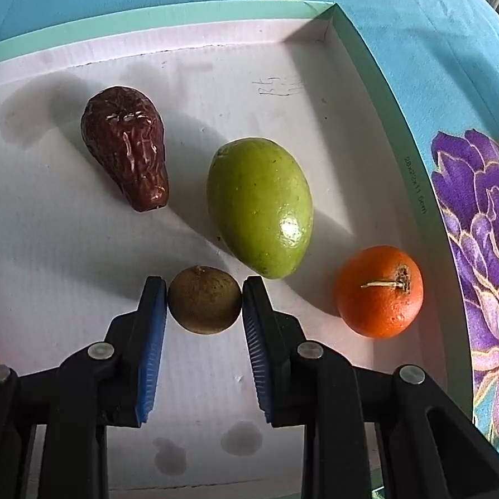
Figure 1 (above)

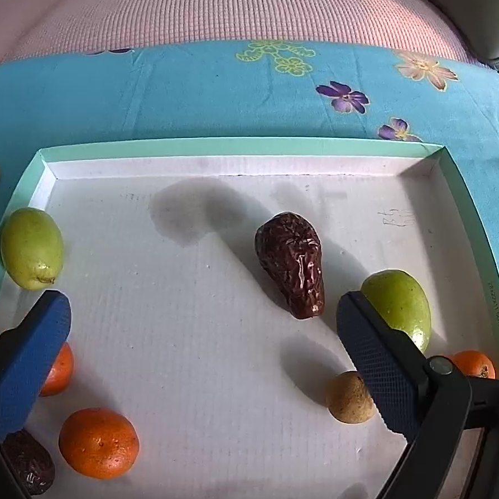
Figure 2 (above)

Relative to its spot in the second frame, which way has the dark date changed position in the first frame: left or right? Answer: Left
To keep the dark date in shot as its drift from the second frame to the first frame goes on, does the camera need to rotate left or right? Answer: Left
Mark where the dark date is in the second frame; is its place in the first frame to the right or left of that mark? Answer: Left
